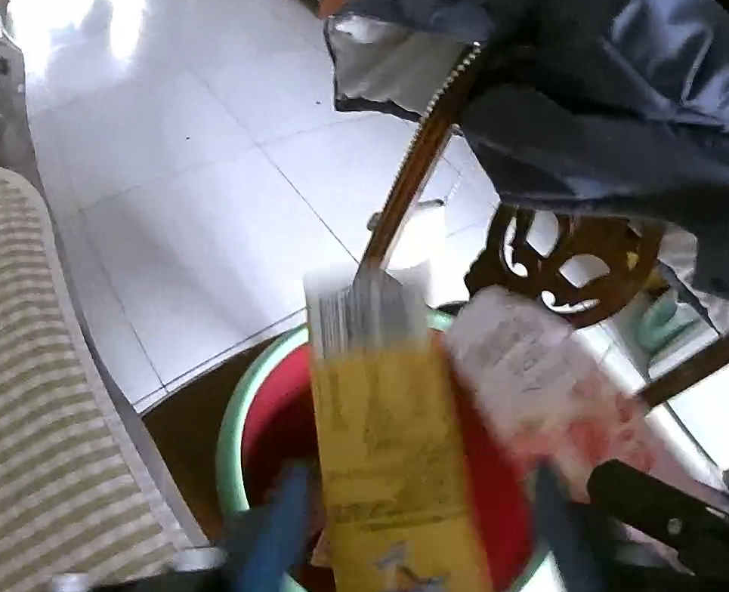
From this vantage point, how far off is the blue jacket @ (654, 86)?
Maybe 262 millimetres.
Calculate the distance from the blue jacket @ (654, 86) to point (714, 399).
It comes to 1427 millimetres.
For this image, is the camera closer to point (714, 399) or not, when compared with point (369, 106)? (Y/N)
N
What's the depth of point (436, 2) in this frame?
Around 353 millimetres.
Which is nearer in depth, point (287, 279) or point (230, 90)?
The nearer one is point (287, 279).
